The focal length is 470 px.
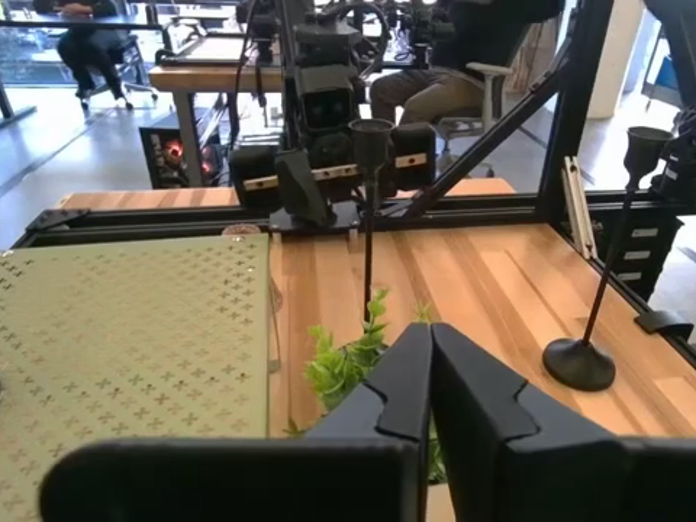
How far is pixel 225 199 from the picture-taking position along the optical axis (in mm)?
843

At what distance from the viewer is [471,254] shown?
68.1cm

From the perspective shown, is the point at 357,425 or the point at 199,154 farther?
the point at 199,154

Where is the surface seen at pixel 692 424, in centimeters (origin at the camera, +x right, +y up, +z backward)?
(31.8, -15.1, -40.2)

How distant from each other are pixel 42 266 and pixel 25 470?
0.198m

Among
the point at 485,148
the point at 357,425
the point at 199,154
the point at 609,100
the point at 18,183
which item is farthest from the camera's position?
the point at 609,100

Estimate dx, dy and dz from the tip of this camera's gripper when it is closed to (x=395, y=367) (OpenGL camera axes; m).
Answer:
(-0.012, 0.002, 0.028)

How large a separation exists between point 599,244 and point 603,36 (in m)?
0.345

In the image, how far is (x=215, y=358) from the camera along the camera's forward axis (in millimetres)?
288

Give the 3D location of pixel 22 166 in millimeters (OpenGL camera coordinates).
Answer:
(-2309, 676, -3538)

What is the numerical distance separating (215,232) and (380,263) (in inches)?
9.82

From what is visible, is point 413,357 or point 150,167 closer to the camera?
point 413,357

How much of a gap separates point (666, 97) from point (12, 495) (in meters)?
5.786

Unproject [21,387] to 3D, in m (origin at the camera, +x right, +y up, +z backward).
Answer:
(-0.179, -0.070, -0.273)

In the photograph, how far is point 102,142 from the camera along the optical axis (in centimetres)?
398.3

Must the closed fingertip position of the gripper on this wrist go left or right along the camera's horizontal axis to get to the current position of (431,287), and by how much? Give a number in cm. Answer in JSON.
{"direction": "right", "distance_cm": 9.0}

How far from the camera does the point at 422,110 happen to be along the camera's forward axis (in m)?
2.471

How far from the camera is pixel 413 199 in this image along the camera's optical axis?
2.422ft

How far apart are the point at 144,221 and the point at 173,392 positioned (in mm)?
539

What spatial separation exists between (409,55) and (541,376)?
6.696ft

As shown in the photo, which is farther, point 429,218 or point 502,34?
point 502,34

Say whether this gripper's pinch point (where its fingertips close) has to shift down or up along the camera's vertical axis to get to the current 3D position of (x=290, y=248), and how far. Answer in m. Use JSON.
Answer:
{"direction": "up", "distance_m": 0.038}

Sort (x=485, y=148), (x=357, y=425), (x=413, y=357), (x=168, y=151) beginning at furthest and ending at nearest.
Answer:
(x=168, y=151), (x=485, y=148), (x=413, y=357), (x=357, y=425)

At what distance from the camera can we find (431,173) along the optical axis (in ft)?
1.503

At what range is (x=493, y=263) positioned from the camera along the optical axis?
66.0cm

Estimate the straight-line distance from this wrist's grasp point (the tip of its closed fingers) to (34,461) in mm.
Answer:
222

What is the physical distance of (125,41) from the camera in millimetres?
4240
